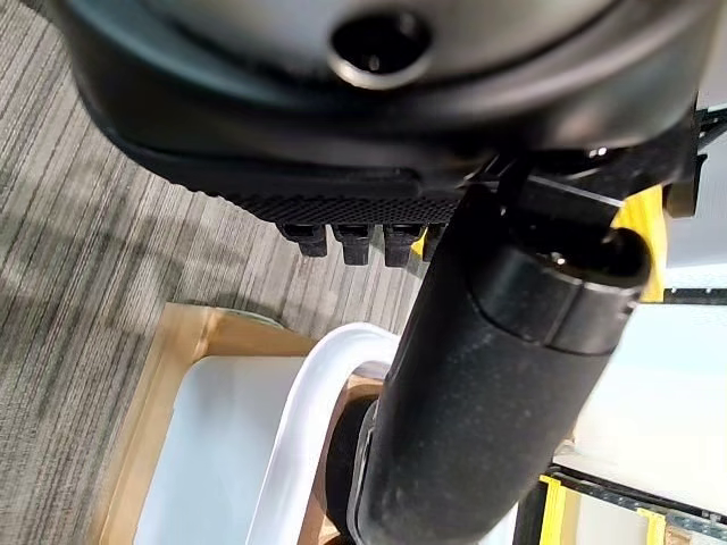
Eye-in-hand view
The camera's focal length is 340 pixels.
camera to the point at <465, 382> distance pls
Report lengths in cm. roughly 7.4 centimeters
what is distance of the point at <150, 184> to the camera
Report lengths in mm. roughly 525 millimeters
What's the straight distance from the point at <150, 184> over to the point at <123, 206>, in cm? roughly 5.1 centimeters
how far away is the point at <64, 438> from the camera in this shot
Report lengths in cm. roughly 47.4 centimeters
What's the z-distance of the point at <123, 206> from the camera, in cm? roughly 50.3 centimeters
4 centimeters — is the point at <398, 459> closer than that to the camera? nope
